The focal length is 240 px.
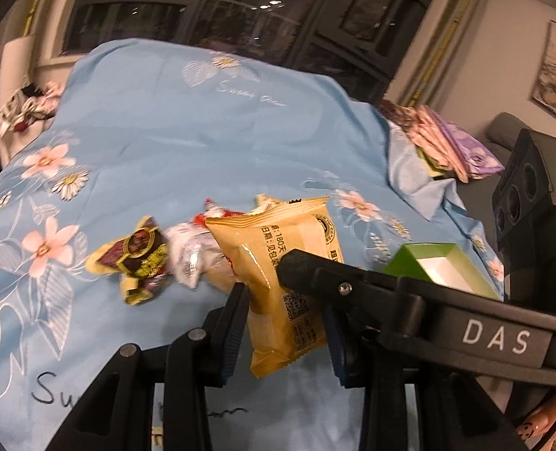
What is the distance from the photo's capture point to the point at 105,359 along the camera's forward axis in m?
0.124

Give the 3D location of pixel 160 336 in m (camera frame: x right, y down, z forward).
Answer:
(-0.097, 0.090, 0.162)

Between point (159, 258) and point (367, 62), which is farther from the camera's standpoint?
point (367, 62)

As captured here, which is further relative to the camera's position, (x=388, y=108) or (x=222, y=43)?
(x=222, y=43)

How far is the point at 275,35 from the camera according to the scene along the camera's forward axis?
955 mm

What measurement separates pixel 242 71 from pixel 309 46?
0.788 metres

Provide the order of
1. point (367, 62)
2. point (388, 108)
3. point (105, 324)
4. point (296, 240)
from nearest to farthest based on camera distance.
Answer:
point (296, 240) < point (105, 324) < point (388, 108) < point (367, 62)

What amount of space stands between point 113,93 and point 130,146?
0.578 ft

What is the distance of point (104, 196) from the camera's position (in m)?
0.243

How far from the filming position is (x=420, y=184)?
655 mm

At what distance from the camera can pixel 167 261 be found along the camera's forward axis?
0.188 m

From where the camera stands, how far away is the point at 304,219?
12.6 cm

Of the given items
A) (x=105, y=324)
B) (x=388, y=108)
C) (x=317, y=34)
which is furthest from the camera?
(x=317, y=34)

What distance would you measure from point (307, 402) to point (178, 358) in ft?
0.486

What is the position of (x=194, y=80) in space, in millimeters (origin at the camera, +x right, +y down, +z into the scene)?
(-191, -327, 442)

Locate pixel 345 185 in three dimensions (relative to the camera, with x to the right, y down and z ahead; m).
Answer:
(0.158, -0.094, 0.535)

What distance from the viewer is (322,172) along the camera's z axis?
0.535 m

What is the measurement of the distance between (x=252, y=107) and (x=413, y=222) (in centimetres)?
49.9

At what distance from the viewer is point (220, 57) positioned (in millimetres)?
472

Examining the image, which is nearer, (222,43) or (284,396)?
(284,396)

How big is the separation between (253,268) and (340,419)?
0.159m

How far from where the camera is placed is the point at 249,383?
157mm

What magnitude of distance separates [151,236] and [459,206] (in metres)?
0.871
